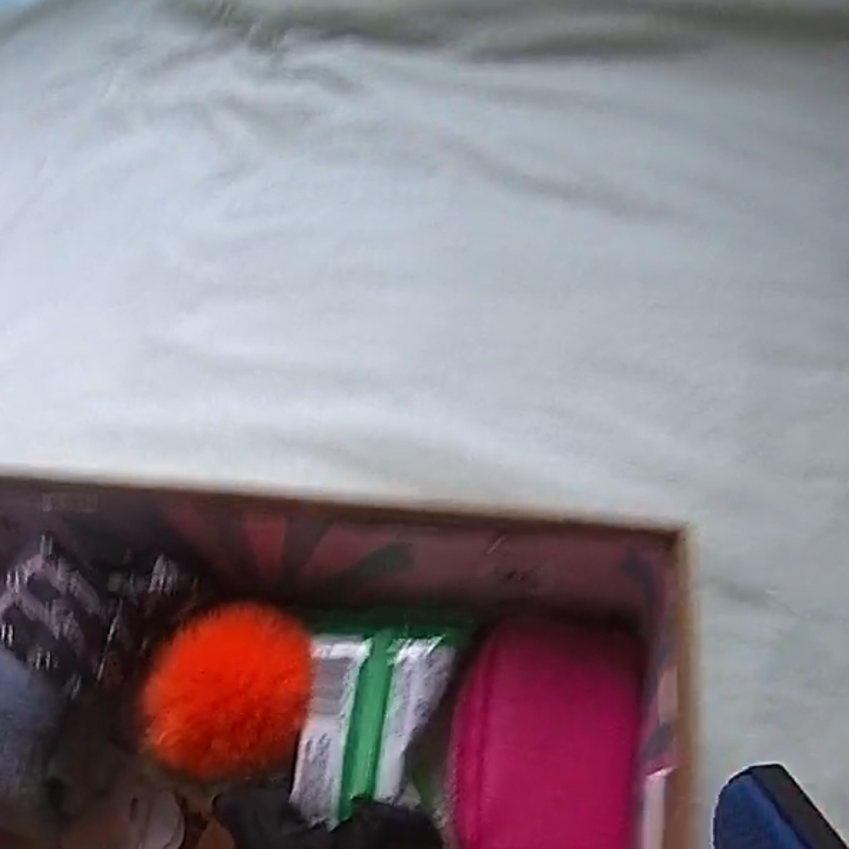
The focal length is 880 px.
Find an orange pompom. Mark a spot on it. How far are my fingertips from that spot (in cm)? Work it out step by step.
Where the fingertips would meet: at (346, 767), depth ≈ 12.9 cm
Orange pompom: at (224, 687), depth ≈ 31.4 cm
Ahead = object depth - fingertip depth = 31.4 - 12.9 = 18.5 cm
Right of the fingertips ≈ -4.3 cm
Down from the fingertips ≈ 2.2 cm
Total distance = sqrt(ahead^2 + right^2 + down^2) = sqrt(18.5^2 + (-4.3)^2 + 2.2^2) = 19.1 cm
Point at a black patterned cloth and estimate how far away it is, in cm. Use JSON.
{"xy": [80, 614], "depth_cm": 31.1}
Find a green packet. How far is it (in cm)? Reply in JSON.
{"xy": [371, 715], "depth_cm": 32.0}
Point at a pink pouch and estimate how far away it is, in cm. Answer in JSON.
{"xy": [553, 758], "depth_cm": 31.0}
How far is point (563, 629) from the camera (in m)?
0.333
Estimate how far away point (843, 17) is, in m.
0.478
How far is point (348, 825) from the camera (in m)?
0.295
